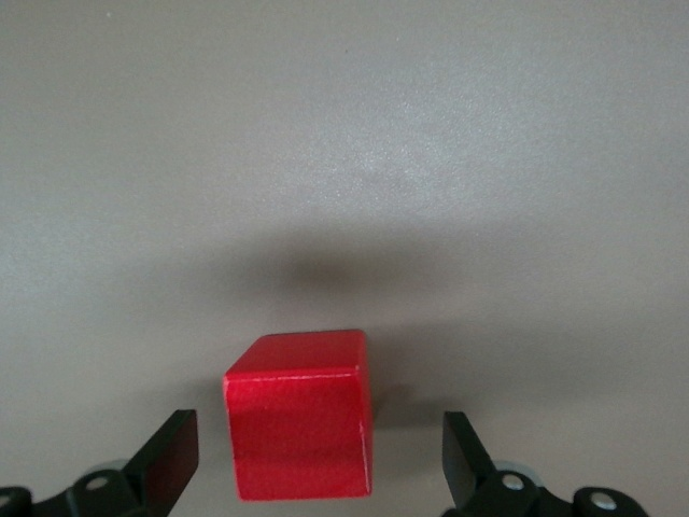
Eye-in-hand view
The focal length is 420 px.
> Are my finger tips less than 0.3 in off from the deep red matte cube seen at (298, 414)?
no
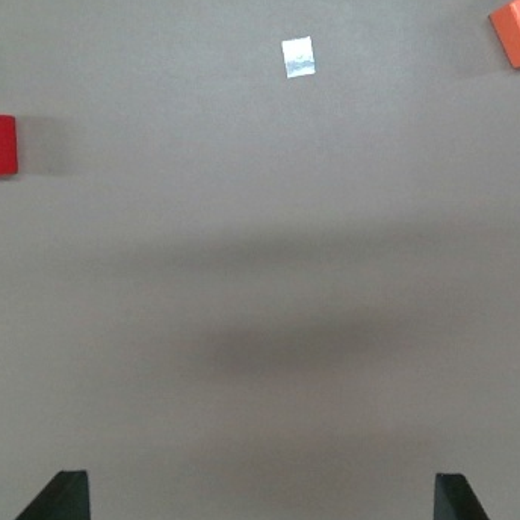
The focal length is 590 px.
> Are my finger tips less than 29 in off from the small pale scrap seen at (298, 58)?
yes
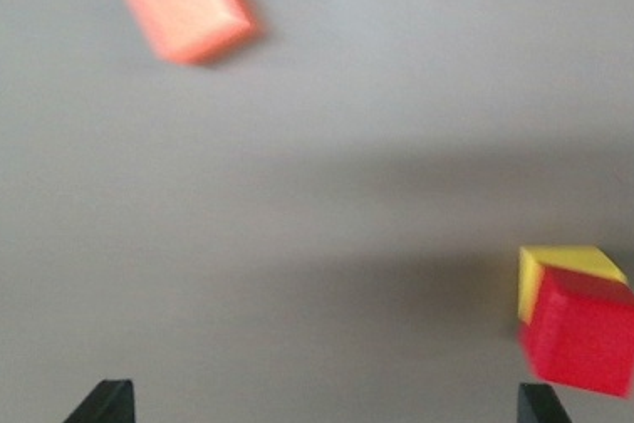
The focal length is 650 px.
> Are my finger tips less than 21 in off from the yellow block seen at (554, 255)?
yes
